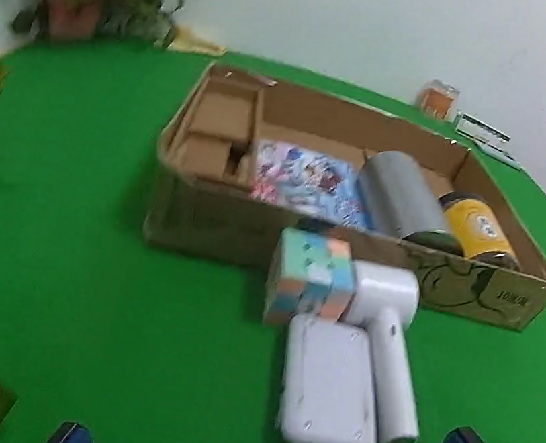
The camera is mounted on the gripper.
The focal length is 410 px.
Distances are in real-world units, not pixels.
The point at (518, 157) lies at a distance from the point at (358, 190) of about 1032 millimetres.
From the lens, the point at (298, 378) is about 262 millimetres away.
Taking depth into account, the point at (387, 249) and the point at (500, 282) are 132 millimetres apart.
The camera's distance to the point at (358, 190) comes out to 462 millimetres.
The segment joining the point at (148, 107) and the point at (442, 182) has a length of 486 millimetres.
